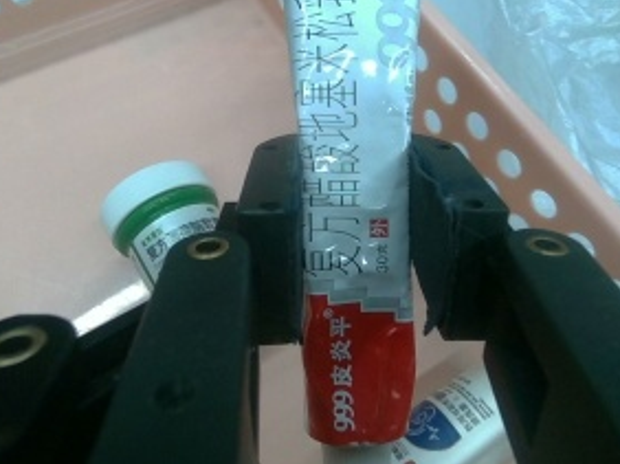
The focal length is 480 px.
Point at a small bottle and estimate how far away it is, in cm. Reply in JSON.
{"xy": [161, 203], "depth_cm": 15.8}
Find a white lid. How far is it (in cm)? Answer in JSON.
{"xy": [170, 174], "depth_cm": 16.2}
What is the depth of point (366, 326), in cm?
9.3
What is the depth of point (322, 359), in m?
0.092
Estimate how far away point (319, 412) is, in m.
0.092
